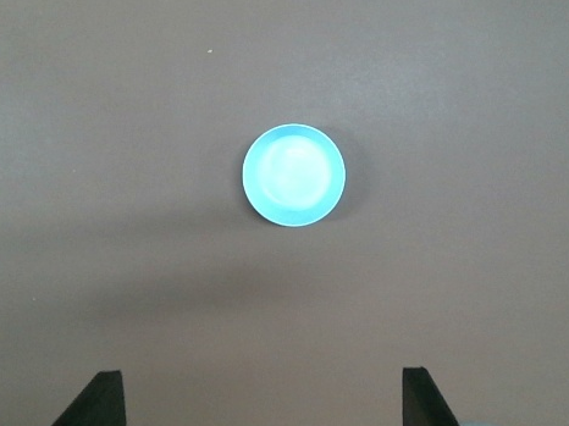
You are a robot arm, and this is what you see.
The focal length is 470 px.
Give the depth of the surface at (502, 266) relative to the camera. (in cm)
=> roughly 60.0 cm
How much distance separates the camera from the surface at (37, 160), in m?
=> roughly 0.601 m
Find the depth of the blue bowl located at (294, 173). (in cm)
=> roughly 59.0 cm
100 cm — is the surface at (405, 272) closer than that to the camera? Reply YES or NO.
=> YES
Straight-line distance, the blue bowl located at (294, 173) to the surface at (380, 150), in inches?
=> roughly 4.3 in
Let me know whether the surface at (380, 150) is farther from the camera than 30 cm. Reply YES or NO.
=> YES
